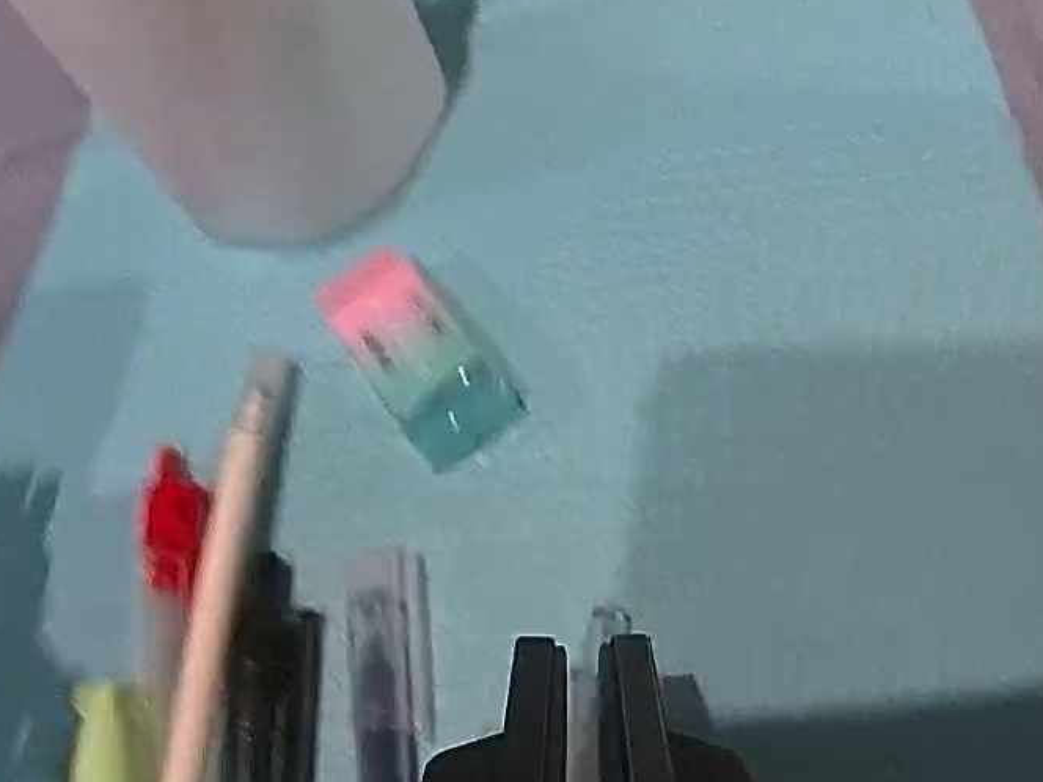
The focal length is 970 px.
Moving the center of a region of interest from the pink-and-teal eraser @ (423, 361) over to the white pen @ (215, 594), is the horizontal move to the right or left?
[A] left
[B] right
=> [A]
If this photo were rotated 90 degrees counterclockwise, would the pink-and-teal eraser @ (423, 361) end up below or above the white pen @ (215, 594)?
[A] below
[B] above
=> [B]
Starting from the centre of the picture, which direction leads toward the black pen @ (267, 724), left or right?
[A] right
[B] left
=> [B]
Someone sees this photo reflected in a mirror. Which half, left or right, should they look at to find the black pen @ (267, 724)?
[A] right
[B] left
=> [A]
